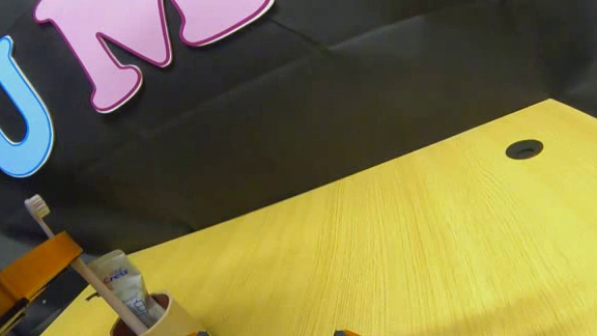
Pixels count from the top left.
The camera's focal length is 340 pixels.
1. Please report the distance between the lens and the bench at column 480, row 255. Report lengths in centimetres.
That's 24.7 cm.
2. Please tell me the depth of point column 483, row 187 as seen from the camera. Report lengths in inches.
13.1 in.
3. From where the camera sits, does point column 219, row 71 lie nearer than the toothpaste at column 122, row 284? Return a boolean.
False
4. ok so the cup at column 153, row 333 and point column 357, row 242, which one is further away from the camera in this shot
Point column 357, row 242, it's more distant.
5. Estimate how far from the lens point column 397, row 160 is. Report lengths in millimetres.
The depth is 512 mm.
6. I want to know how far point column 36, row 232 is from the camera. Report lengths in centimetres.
About 67.4 cm from the camera.
